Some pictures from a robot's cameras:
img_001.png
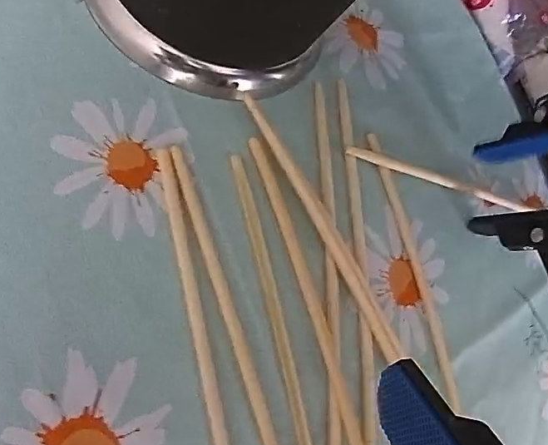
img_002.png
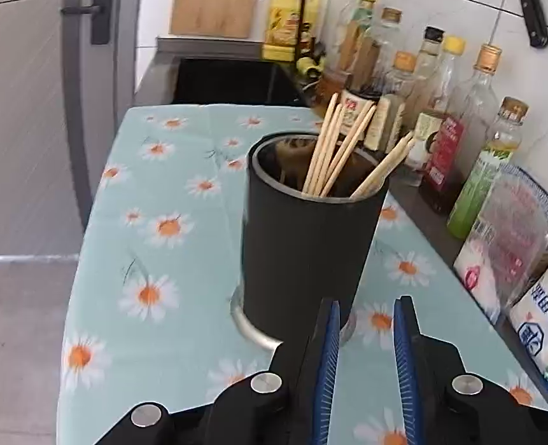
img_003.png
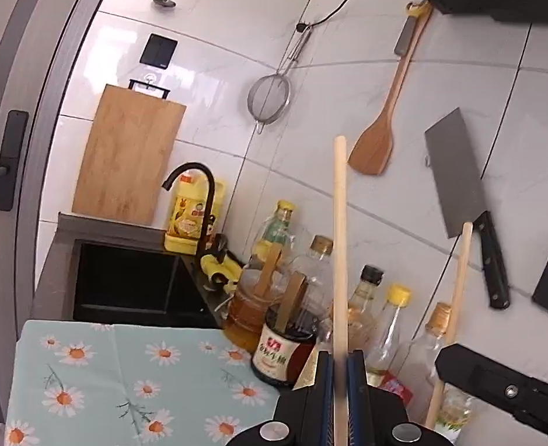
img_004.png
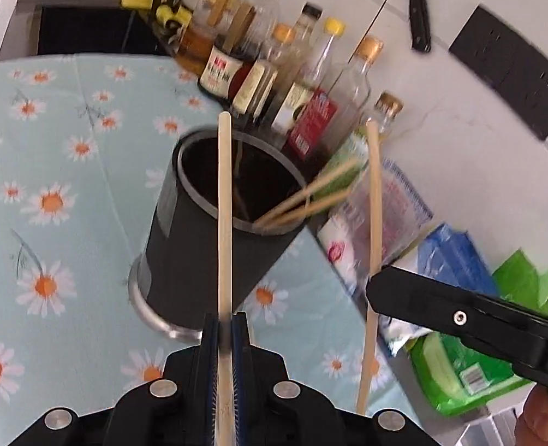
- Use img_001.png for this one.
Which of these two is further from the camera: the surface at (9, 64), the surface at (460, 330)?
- Farther: the surface at (460, 330)
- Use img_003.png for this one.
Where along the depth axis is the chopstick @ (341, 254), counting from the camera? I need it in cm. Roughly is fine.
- 13 centimeters from the camera.
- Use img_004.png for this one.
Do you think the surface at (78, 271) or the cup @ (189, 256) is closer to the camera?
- The cup @ (189, 256), it seems.
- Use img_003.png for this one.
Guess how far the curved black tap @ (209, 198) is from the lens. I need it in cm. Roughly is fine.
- 96 centimeters.
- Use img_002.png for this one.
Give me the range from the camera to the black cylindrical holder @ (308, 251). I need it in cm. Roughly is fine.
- About 27 centimeters.
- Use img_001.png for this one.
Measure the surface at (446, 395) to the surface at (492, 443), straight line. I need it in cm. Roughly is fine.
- Approximately 16 centimeters.
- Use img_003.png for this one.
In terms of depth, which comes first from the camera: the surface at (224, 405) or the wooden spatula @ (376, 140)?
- That would be the surface at (224, 405).
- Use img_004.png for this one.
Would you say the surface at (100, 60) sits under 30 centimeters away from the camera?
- No
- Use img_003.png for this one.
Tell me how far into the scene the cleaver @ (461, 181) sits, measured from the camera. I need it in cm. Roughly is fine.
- 45 centimeters.
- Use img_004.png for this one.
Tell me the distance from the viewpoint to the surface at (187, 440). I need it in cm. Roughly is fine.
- Approximately 6 centimeters.
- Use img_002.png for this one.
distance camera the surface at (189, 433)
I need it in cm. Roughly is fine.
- Estimated at 8 centimeters.
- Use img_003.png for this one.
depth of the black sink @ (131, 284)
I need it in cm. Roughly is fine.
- Estimated at 99 centimeters.
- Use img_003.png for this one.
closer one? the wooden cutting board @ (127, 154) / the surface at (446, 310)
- The surface at (446, 310) is closer to the camera.
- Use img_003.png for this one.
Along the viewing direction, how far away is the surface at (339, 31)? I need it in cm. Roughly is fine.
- Around 83 centimeters.
